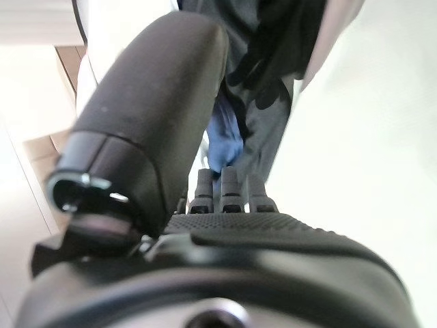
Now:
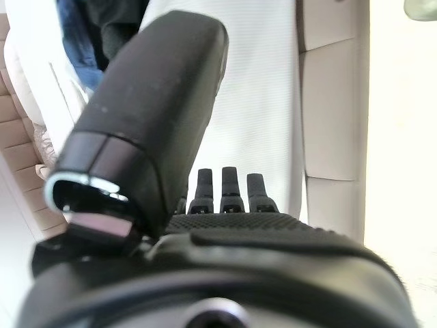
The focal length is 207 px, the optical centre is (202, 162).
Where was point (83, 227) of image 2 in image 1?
on the gripper
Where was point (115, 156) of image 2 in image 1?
on the gripper
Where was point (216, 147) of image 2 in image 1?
[423, 208]
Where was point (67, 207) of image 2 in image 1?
on the gripper
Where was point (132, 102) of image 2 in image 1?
on the gripper
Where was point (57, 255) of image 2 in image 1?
on the gripper
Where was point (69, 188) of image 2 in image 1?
on the gripper
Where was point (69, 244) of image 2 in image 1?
on the gripper
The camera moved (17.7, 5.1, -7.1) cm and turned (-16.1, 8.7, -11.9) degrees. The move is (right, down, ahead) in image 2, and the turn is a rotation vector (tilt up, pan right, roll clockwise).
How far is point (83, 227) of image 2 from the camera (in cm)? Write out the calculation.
In image 1: it moves with the camera, so can't triangulate
Depth by eye ~ 5.2 cm
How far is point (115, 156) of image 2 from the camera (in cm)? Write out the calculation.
In image 1: it moves with the camera, so can't triangulate
Depth by eye ~ 5.1 cm
